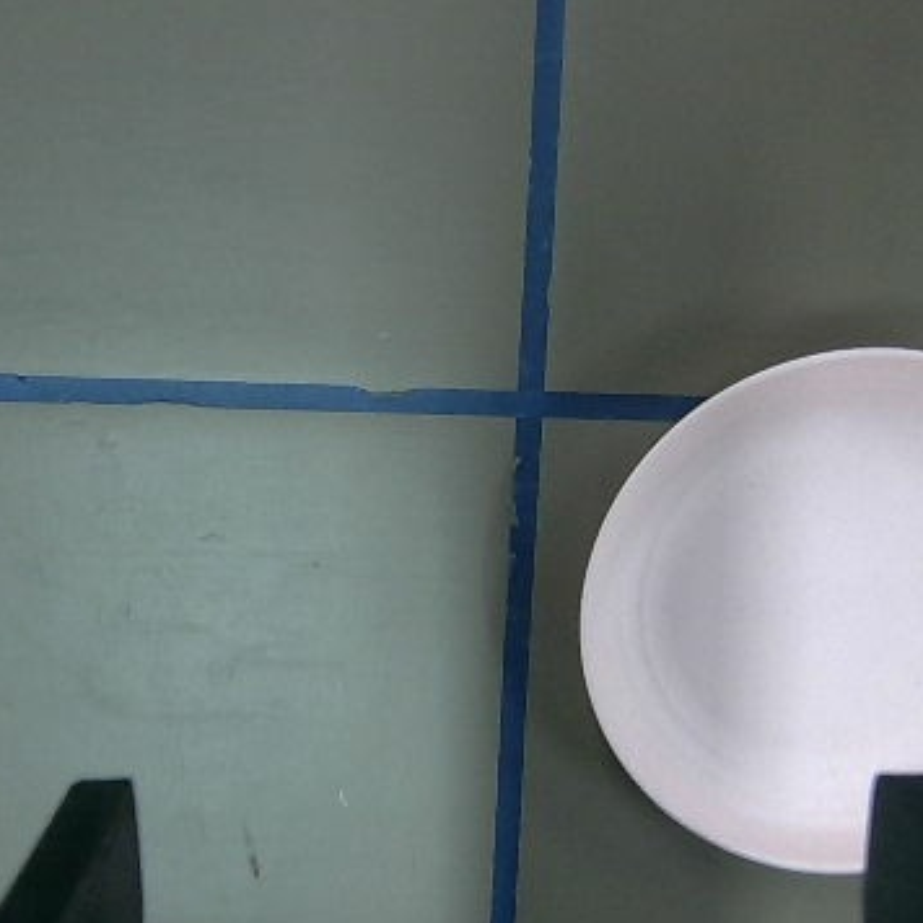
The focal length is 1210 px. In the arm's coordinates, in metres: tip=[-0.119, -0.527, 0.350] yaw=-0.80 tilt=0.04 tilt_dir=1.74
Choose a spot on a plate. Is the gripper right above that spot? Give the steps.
Plate: at (859, 641)
Going straight down, the gripper lands at: (486, 467)
Offset right in the image ≈ 0.140 m
Offset up in the image ≈ -0.068 m
Image right, in the arm's axes = (cos(yaw), sin(yaw)) = (cos(-0.80), sin(-0.80)) = (0.697, -0.717)
Image up, in the arm's axes = (-sin(yaw), cos(yaw)) = (0.717, 0.697)
Move = offset right × image right + offset up × image up = 0.140 × (0.697, -0.717) + (-0.068) × (0.717, 0.697) = (0.049, -0.148) m
Goal = tip + move = (-0.119, -0.527) + (0.049, -0.148) = (-0.070, -0.675) m
Distance to move = √(0.049² + (-0.148)²) = 0.156 m
Lined up (within 0.02 m)? 0.156 ≥ 0.02, so no
